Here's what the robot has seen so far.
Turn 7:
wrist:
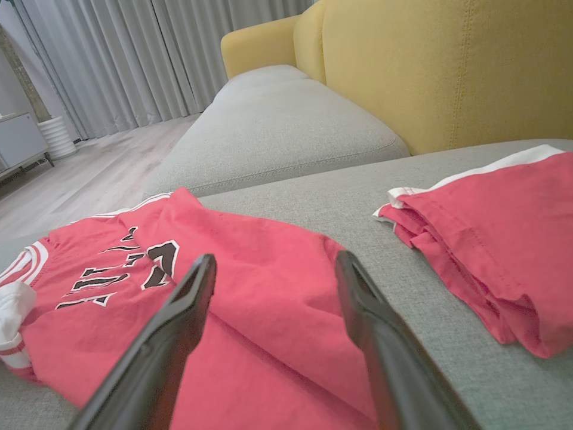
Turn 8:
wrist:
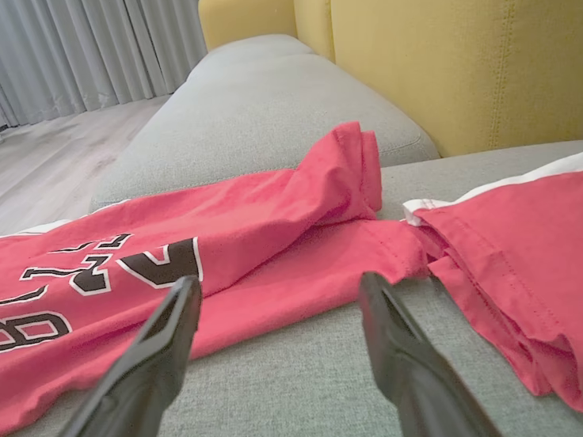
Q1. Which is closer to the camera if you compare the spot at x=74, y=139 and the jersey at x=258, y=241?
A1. The jersey at x=258, y=241

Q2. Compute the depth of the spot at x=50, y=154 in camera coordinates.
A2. Roughly 2291mm

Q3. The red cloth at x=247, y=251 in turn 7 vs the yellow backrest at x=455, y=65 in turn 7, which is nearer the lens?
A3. The red cloth

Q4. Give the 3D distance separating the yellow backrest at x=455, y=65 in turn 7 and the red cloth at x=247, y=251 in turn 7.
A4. Roughly 461mm

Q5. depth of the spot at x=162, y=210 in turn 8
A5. Roughly 357mm

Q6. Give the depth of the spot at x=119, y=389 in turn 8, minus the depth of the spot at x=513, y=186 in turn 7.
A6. -149mm

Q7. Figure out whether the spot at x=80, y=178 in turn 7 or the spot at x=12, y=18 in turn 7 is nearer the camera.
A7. The spot at x=80, y=178 in turn 7

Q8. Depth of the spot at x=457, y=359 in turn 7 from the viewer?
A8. Roughly 146mm

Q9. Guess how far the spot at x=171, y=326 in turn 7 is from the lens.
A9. Roughly 73mm

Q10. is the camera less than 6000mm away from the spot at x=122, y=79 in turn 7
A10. Yes

